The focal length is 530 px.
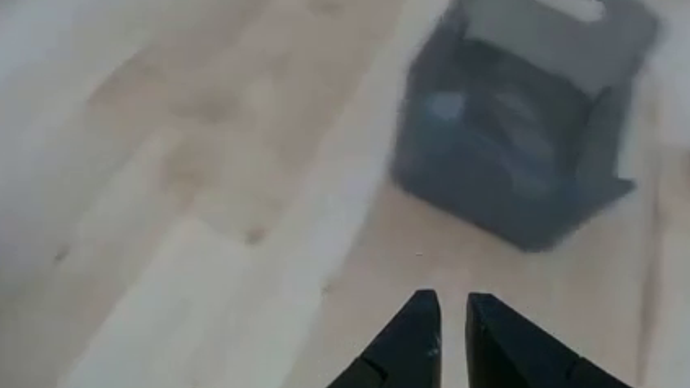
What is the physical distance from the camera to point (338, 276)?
30.3cm

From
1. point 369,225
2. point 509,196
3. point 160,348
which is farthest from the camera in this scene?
point 369,225

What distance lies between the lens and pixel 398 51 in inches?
16.50

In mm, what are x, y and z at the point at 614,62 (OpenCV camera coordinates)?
(207, -101, 390)

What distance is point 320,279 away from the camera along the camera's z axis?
0.300 m

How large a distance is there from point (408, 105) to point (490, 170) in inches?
2.25

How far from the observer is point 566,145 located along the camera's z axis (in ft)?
1.272

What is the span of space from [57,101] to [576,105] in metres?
0.369

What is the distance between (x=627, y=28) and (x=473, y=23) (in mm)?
118

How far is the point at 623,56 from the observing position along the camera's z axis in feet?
1.255

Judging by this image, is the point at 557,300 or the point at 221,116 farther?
the point at 221,116

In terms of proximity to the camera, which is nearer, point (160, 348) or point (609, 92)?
point (160, 348)

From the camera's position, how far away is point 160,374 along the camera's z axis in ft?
0.855

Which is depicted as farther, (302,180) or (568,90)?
(568,90)

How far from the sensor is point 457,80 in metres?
0.409

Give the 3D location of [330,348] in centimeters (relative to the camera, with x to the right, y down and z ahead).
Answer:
(-0.7, 8.1, 27.8)

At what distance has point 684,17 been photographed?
52.0cm

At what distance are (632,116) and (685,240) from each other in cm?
11.8

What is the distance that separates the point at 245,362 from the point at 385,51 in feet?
0.850

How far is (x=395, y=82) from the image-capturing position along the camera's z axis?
1.307 feet

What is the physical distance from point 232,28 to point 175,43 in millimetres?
43

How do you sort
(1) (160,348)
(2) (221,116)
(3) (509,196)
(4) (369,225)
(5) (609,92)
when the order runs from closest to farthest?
1. (1) (160,348)
2. (3) (509,196)
3. (4) (369,225)
4. (2) (221,116)
5. (5) (609,92)

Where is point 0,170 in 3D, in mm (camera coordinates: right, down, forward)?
(-188, -13, 311)
